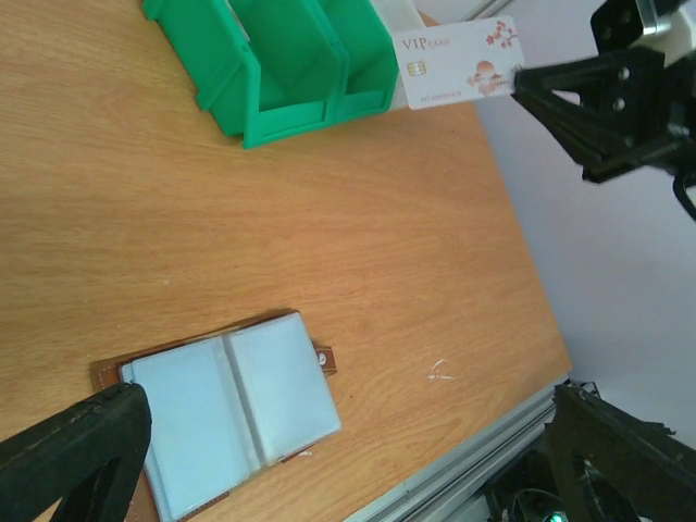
Prompt: Quick one: the spot at column 132, row 442 or the spot at column 227, row 127, which is farther out from the camera?
Response: spot at column 227, row 127

Prompt: So how far away from us is the spot at column 23, row 184 in this picture in cm? Digits only.
Response: 25.7

Prompt: Estimate the camera's range to the spot at column 48, row 343. [cm] Digits only.
Response: 23.8

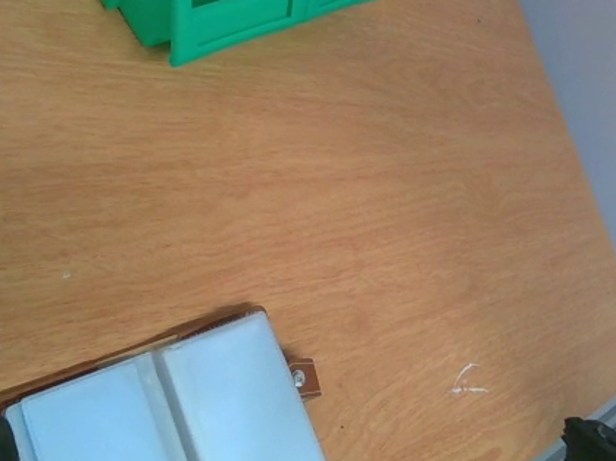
Prompt: Quick one: the spot at column 594, row 22 or the spot at column 241, row 178, which is farther out from the camera?
Response: spot at column 594, row 22

Prompt: So how far away from us is the spot at column 477, row 455 in this picture in cm? Digits only.
Response: 41.2

Prompt: Estimate the camera's range to the spot at column 224, row 270. [cm] Digits only.
Response: 32.2

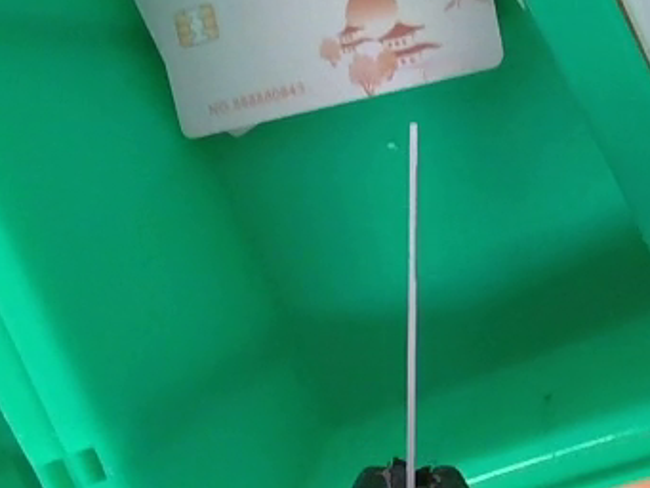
Prompt: Quick one: the spot at column 248, row 376 or the spot at column 645, row 25, which is farther out from the camera?
Response: spot at column 248, row 376

Prompt: So how far away from us is the spot at column 500, row 466 in this picture in cm? Digits only.
Response: 15.0

Prompt: Estimate the camera's range to the spot at column 450, row 384. [cm] Digits only.
Response: 19.7

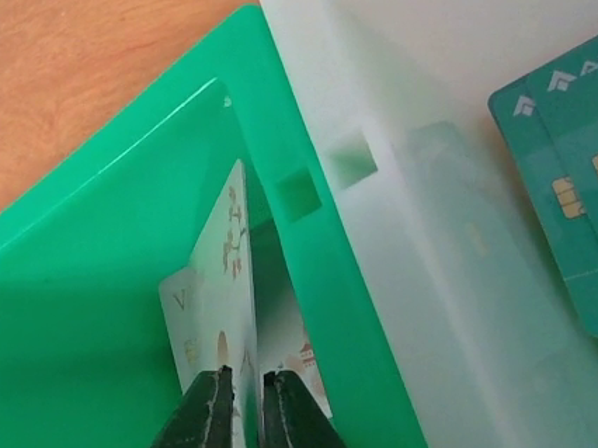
Prompt: Quick one: the spot at column 472, row 111 or the spot at column 451, row 253, which is farther out from the camera?
Response: spot at column 472, row 111

Prompt: So how far away from us is the spot at column 520, row 393 in this picture in cm? Digits only.
Response: 6.7

Prompt: Estimate the camera's range to the spot at column 149, row 6. [cm] Digits only.
Response: 22.7

